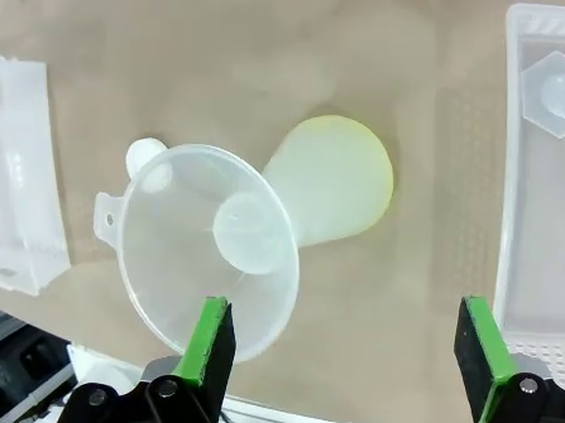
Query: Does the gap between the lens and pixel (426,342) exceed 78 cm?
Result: No.
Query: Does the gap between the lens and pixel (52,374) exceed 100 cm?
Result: Yes.
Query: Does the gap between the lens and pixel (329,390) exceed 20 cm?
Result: Yes.
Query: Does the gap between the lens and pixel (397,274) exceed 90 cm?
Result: No.
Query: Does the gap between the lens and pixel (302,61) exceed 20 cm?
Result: Yes.
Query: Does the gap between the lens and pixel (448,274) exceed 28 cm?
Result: Yes.
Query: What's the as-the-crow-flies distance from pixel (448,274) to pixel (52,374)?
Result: 232.2 cm.
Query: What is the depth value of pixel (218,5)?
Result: 39.2 cm.
